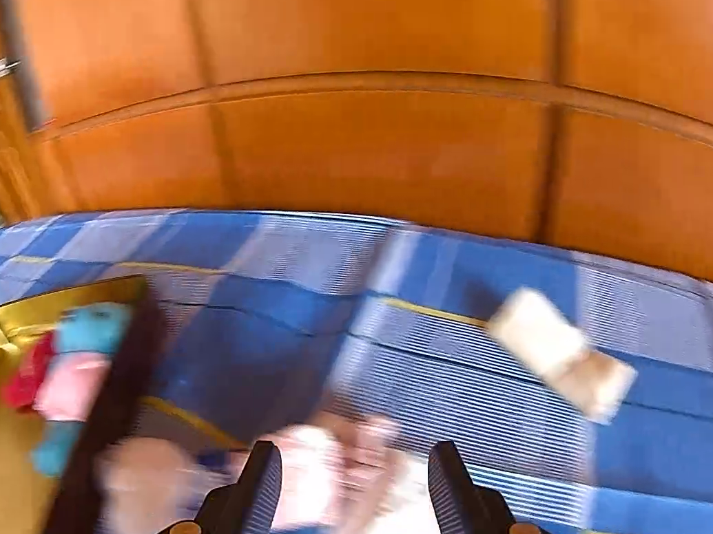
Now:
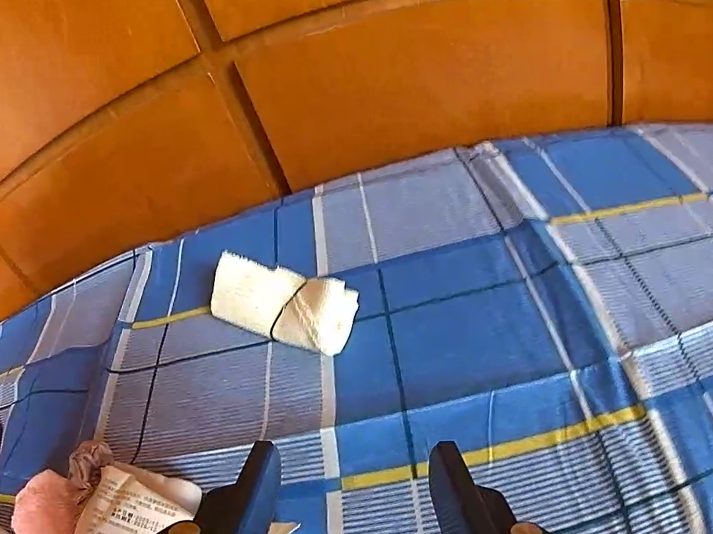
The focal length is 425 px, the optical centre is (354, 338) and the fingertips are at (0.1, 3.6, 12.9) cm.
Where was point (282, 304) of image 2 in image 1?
[568, 359]
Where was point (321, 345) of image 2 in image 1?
[594, 412]
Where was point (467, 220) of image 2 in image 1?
[697, 351]
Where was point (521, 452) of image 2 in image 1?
out of view
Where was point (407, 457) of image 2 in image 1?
[634, 530]
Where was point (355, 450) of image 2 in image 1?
[601, 511]
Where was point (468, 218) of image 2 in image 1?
[697, 349]
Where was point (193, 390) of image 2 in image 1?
[459, 398]
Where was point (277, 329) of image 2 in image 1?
[550, 377]
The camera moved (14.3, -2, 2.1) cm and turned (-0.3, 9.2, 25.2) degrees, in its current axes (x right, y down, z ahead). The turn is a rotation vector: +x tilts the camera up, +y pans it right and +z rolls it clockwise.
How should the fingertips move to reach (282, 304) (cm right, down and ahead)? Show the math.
Same point in image 1: (568, 359)
Lens distortion: too large to triangulate
Estimated depth ≈ 26.9 cm
Right of the camera = (x − centre x) × depth ÷ focal length = (282 − 354) × 26.9 ÷ 425 = -4.6 cm
Down from the camera = (y − centre y) × depth ÷ focal length = (304 − 338) × 26.9 ÷ 425 = -2.2 cm
From the fingertips = (right, down, depth) − fingertips = (-4.6, -2.2, 26.9) − (0.1, 3.6, 12.9) = (-4.7, -5.8, 14.0) cm
Is that point where the fingertips would close? no
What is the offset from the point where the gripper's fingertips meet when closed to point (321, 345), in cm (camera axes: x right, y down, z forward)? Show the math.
Same point in image 1: (594, 412)
Lens distortion: too large to triangulate
Estimated depth ≈ 25.3 cm
Right of the camera = (x − centre x) × depth ÷ focal length = (321 − 354) × 25.3 ÷ 425 = -2.0 cm
Down from the camera = (y − centre y) × depth ÷ focal length = (345 − 338) × 25.3 ÷ 425 = 0.4 cm
From the fingertips = (right, down, depth) − fingertips = (-2.0, 0.4, 25.3) − (0.1, 3.6, 12.9) = (-2.1, -3.2, 12.4) cm
Is that point where the fingertips would close? no
